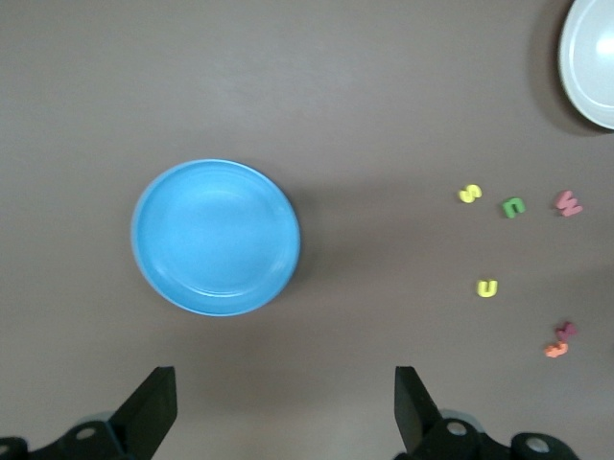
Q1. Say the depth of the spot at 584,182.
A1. 0.486 m.

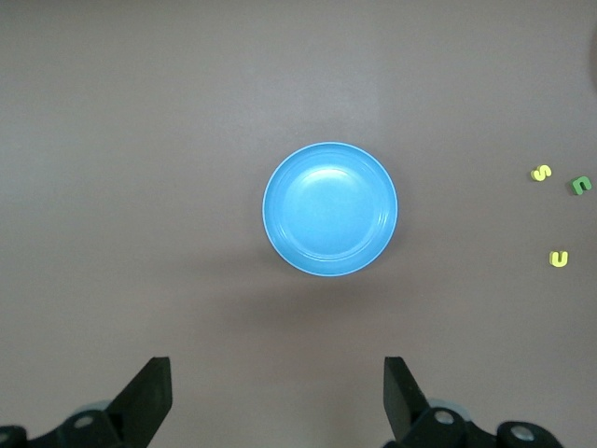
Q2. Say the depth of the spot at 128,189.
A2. 0.547 m.

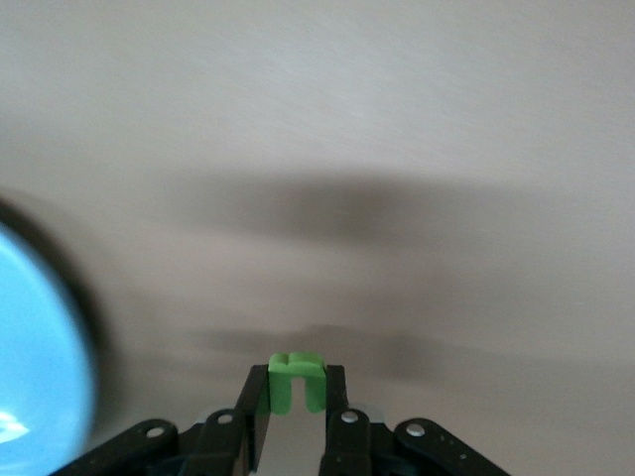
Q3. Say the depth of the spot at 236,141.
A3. 0.180 m.

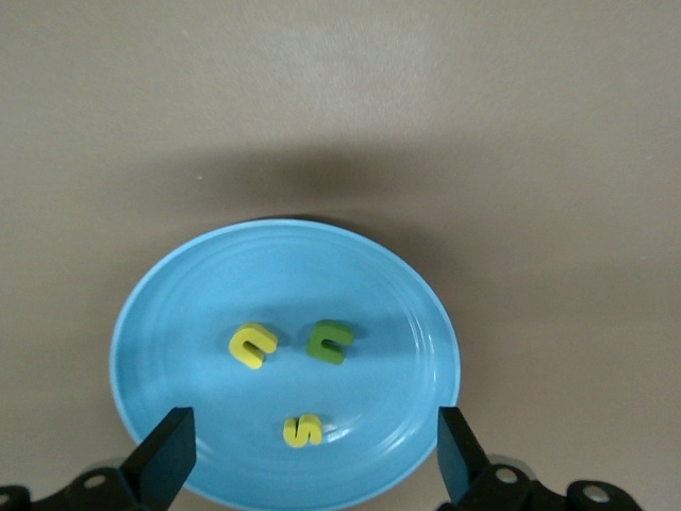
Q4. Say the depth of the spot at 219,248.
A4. 0.218 m.

